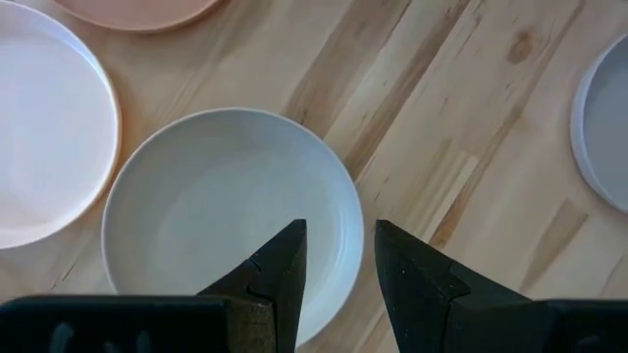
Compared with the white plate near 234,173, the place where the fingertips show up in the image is lower.
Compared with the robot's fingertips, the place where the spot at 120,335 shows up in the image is lower.
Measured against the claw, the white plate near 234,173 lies left.
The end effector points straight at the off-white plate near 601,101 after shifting 0.263 m right and 0.023 m up.
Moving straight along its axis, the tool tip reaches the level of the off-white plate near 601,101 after 0.214 m.
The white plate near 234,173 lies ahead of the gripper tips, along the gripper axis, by 0.161 m.
